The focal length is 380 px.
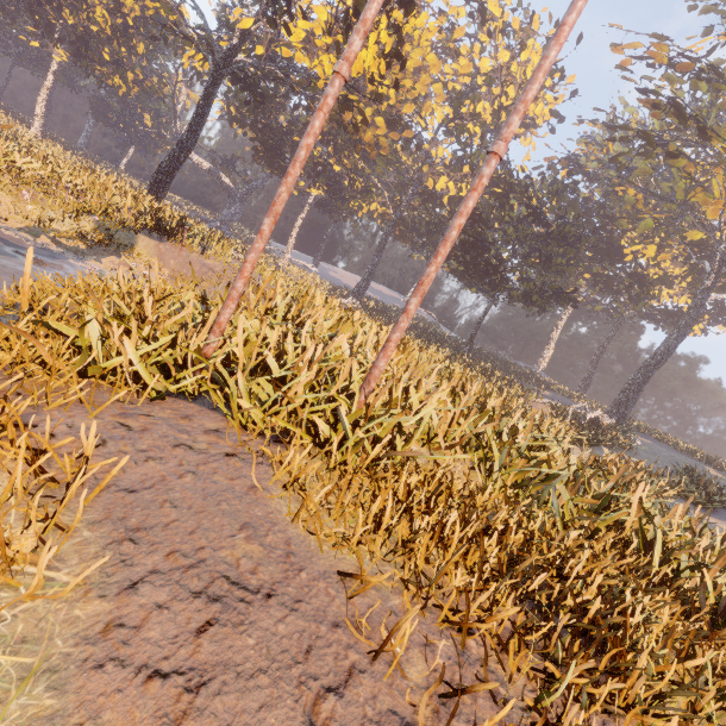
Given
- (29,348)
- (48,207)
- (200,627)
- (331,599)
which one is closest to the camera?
(200,627)

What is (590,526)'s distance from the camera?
5.14 metres

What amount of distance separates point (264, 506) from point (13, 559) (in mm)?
1552

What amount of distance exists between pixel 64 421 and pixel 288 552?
2469 millimetres

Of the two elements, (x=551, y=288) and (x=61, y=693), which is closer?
(x=61, y=693)

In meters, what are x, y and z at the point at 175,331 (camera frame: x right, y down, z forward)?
(-2.52, -0.42, 5.15)

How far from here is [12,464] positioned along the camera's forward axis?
2916 mm

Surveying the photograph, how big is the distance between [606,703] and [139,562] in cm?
316

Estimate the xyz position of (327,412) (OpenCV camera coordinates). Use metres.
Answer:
(-0.46, 0.65, 5.02)

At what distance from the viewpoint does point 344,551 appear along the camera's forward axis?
10.1ft

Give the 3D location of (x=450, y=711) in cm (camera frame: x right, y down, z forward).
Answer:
(49, 196, 215)

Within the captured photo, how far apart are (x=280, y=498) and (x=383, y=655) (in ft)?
4.99

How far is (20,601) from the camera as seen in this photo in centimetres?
203

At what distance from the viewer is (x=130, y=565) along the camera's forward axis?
7.65 feet

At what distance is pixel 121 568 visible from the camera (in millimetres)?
2308

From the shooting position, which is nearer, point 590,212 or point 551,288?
point 551,288

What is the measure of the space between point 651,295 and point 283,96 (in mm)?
40146

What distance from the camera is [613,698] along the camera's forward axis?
2.53m

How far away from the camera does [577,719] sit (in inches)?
93.2

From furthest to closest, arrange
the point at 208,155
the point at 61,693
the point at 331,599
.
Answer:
the point at 208,155
the point at 331,599
the point at 61,693

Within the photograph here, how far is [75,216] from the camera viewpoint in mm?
13390

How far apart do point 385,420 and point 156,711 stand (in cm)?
307

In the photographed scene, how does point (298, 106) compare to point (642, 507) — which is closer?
point (642, 507)
